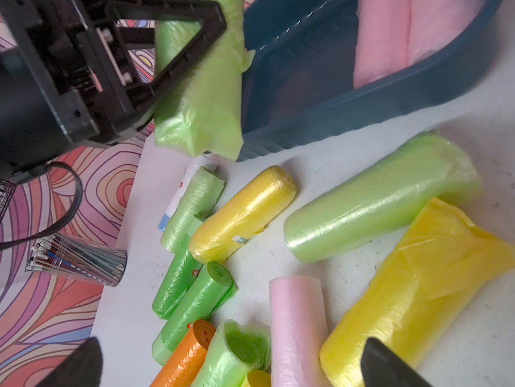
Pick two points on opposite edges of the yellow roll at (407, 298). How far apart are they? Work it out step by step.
Physical span ≈ 13.7 cm
Edge pixels: (328, 378), (479, 227)
Span in the image = √((479 - 328)² + (378 - 227)²) = 214 px
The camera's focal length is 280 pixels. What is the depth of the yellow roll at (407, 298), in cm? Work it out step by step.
Distance from the camera = focal length × physical span / span in the image = 280 × 13.7 / 214 = 17.9 cm
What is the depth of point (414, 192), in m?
0.204
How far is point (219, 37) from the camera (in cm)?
17.2
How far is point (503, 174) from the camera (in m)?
0.198
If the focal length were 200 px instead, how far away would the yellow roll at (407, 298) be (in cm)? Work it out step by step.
Distance from the camera = focal length × physical span / span in the image = 200 × 13.7 / 214 = 12.8 cm
